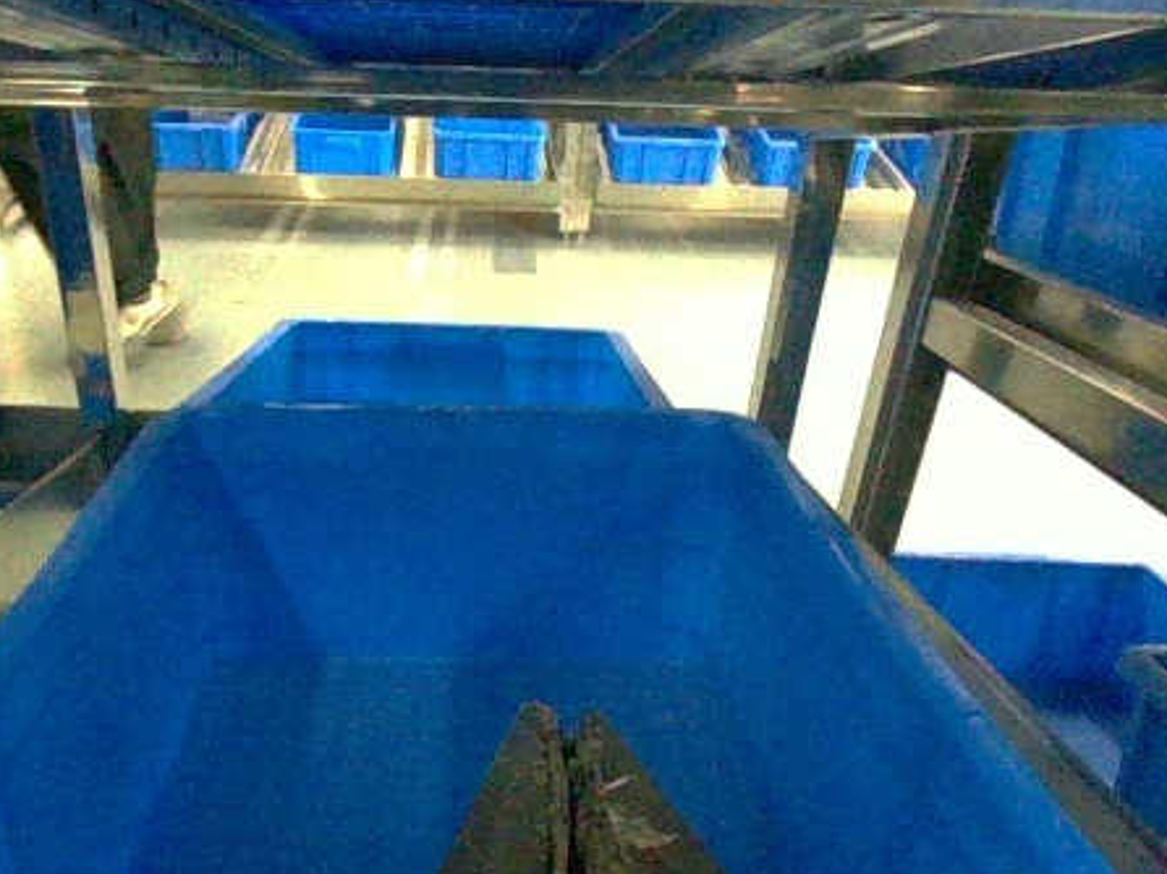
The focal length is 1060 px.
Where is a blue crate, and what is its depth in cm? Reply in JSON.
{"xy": [375, 365], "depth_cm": 101.4}
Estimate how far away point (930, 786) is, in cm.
34.1
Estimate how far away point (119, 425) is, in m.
1.029
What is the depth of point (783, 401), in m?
0.997
